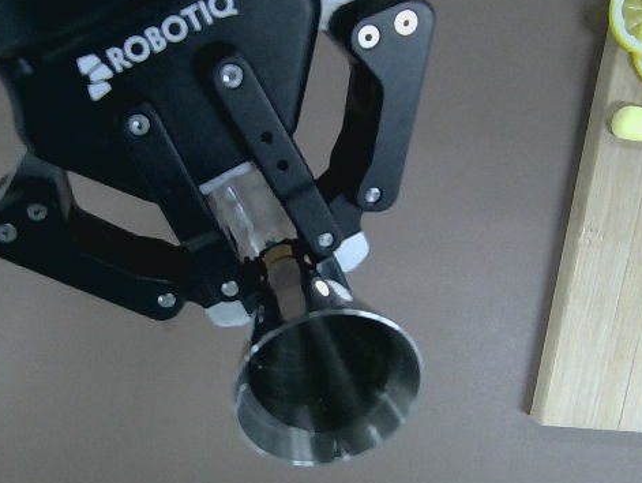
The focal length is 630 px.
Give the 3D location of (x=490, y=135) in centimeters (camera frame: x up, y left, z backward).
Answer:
(7.3, -11.7, -44.8)

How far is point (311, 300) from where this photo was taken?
0.527 ft

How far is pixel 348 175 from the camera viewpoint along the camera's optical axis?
193mm

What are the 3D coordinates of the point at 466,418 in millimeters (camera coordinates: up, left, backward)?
(-134, -111, -479)

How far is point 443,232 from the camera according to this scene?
0.45 metres

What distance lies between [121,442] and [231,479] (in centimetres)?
8.4

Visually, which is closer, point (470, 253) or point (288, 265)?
point (288, 265)

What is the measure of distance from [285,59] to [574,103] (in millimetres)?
342

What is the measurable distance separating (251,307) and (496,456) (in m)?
0.36

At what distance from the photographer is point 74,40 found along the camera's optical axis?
15.5 cm

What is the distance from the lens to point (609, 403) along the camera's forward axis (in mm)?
477

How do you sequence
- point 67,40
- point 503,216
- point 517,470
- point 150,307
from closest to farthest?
point 67,40
point 150,307
point 503,216
point 517,470

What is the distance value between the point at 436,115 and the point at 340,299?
0.30 m

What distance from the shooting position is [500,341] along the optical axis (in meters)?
0.47

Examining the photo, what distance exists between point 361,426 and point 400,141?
81 millimetres

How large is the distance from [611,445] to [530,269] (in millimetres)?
164

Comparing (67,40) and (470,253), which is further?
(470,253)

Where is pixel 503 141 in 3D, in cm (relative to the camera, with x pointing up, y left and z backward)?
(6.9, -12.7, -45.0)

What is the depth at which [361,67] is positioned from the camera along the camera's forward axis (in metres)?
0.18

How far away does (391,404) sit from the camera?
16.8cm

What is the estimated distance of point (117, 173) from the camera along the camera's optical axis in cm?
17.4

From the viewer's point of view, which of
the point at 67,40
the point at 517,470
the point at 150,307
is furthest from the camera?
the point at 517,470

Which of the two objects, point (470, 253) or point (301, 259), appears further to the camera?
point (470, 253)
